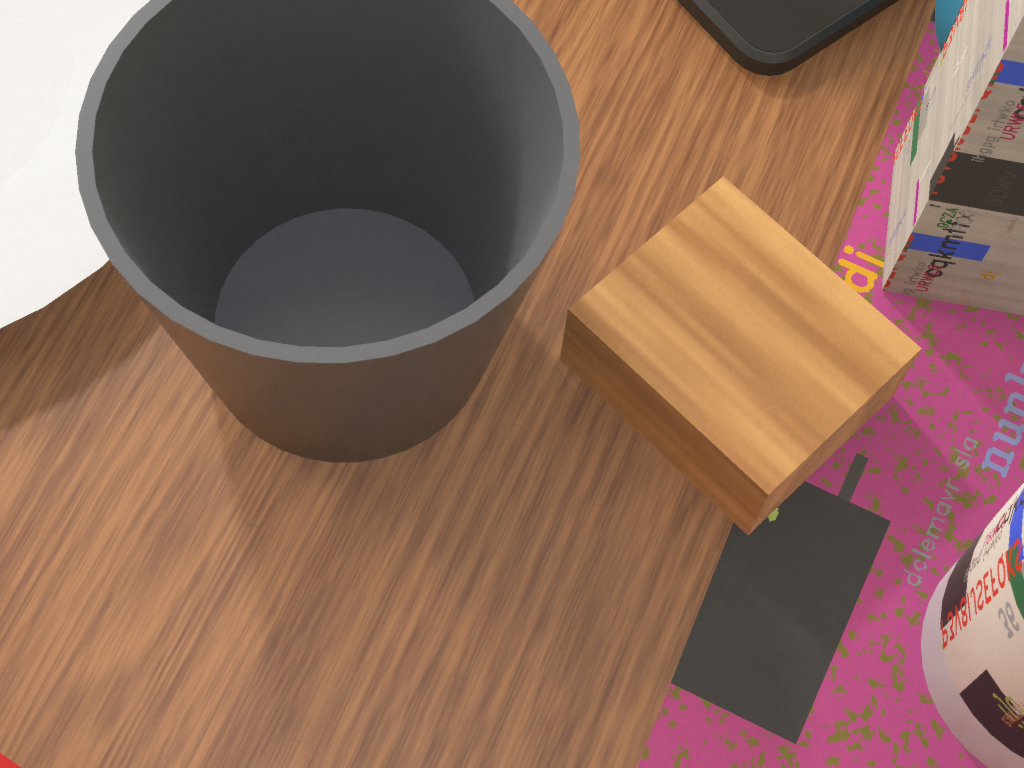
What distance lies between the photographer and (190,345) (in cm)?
30.7

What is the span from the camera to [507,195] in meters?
0.349

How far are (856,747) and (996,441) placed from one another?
0.251ft

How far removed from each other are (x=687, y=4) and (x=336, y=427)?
149mm

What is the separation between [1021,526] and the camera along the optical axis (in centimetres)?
29.7

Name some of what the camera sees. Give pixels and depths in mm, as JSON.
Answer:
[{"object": "cup", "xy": [331, 201], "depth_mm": 386}]

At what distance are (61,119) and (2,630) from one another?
11.9 centimetres

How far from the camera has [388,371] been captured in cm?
30.1

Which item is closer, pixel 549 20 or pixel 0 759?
pixel 0 759

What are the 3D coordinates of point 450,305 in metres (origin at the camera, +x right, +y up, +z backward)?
(-0.013, 0.017, -0.379)

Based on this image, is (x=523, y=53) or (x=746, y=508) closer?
(x=523, y=53)

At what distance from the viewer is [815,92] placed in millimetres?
412

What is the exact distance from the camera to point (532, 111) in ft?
1.075

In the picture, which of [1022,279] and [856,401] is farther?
[1022,279]

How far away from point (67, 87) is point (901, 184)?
0.628 feet

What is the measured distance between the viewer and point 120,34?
1.039 feet

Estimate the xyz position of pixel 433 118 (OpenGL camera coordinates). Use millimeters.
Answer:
(-16, 55, -358)

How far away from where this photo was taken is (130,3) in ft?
1.315
